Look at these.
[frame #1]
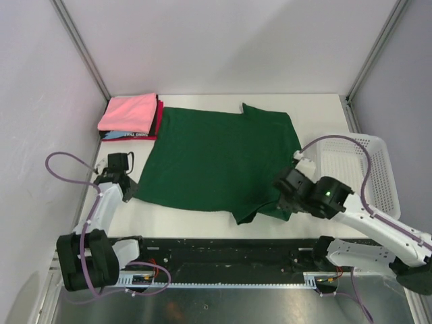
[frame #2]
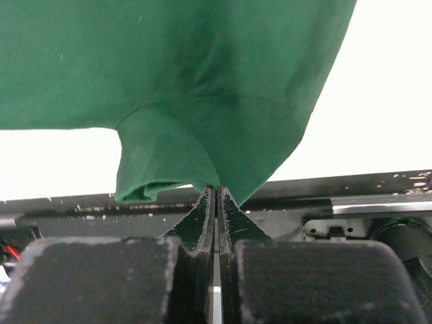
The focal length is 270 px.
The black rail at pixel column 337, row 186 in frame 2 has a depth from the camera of 31.3 centimetres.
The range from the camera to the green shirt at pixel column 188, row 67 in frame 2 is 27.0 centimetres.
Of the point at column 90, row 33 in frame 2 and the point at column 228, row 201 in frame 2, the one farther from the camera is the point at column 90, row 33 in frame 2.
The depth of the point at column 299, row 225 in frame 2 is 32.5 centimetres.
